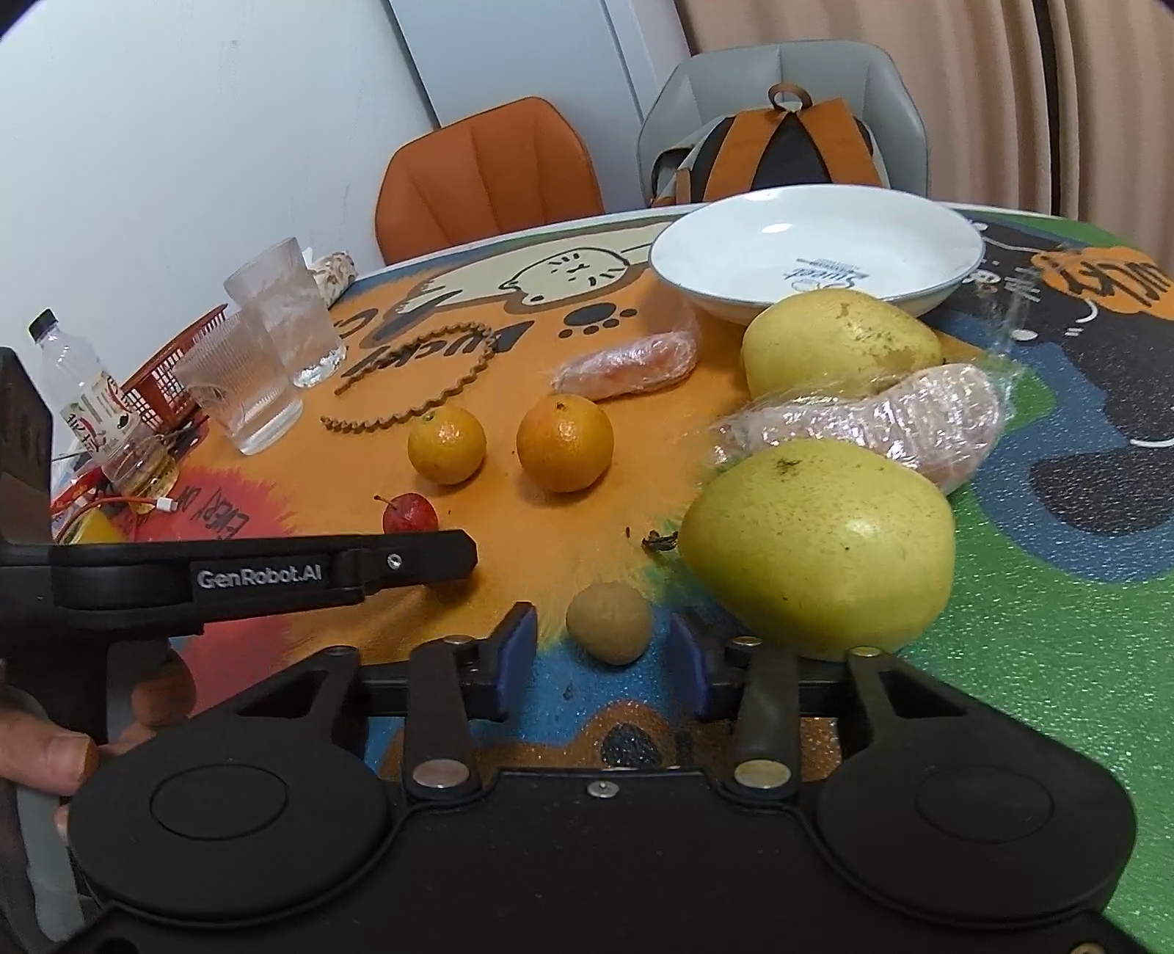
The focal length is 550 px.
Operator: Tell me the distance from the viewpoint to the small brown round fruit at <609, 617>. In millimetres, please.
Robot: Around 165 mm.
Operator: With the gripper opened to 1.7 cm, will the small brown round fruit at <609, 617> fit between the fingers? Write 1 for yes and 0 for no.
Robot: 0
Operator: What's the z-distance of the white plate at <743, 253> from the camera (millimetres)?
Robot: Around 345 mm.
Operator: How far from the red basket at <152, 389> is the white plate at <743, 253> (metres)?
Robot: Around 0.640 m.
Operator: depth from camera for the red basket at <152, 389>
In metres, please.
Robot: Around 0.474 m.
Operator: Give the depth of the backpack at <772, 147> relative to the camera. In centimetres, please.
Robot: Around 63.1 cm.
